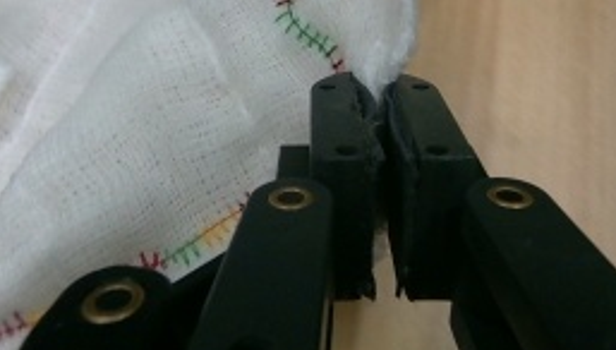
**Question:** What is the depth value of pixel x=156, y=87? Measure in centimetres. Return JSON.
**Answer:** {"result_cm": 12.4}

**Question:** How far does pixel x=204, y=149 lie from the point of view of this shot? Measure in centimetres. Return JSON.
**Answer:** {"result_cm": 12.3}

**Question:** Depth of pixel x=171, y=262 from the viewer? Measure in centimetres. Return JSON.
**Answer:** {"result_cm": 12.1}

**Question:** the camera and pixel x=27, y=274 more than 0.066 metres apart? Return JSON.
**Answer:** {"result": true}

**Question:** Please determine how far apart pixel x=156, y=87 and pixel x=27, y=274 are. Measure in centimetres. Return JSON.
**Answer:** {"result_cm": 4.8}

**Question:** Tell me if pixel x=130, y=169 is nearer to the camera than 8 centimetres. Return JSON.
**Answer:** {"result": false}

